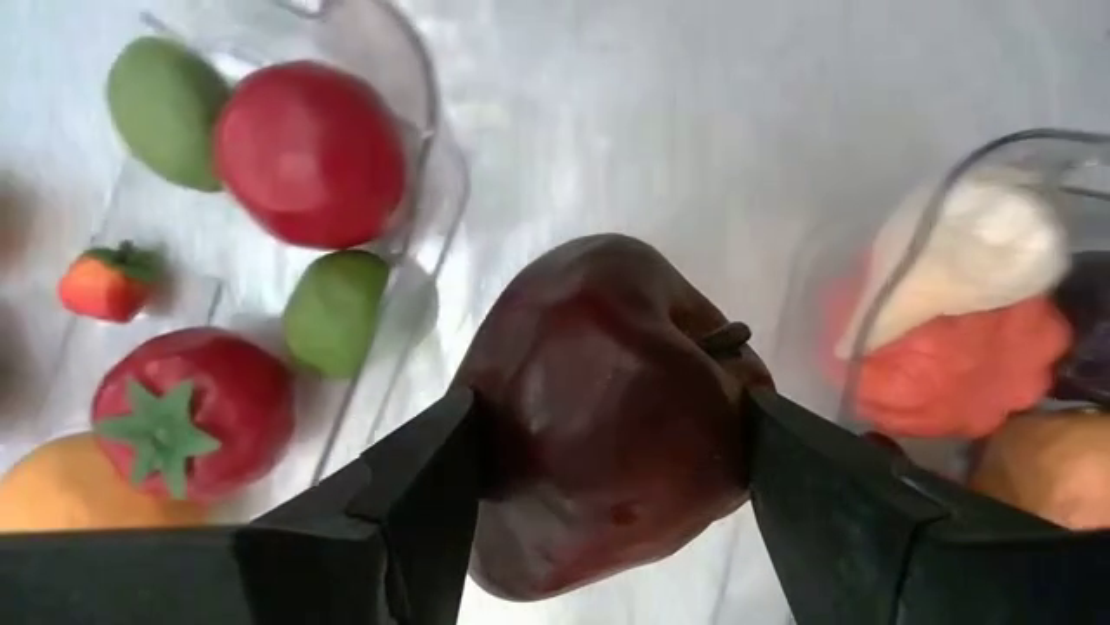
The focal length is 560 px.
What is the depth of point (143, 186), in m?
0.258
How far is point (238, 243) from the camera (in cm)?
26.0
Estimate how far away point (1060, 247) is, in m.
0.152
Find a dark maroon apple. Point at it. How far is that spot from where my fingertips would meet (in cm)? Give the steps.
Where the fingertips would meet: pixel (612, 416), depth ≈ 11.0 cm
Dark maroon apple: pixel (606, 417), depth ≈ 8.9 cm
Forward = object depth - fingertip depth = 8.9 - 11.0 = -2.1 cm
Right of the fingertips ≈ -0.3 cm
Down from the fingertips ≈ -0.3 cm
Total distance = sqrt(forward^2 + right^2 + down^2) = sqrt((-2.1)^2 + (-0.3)^2 + (-0.3)^2) = 2.1 cm
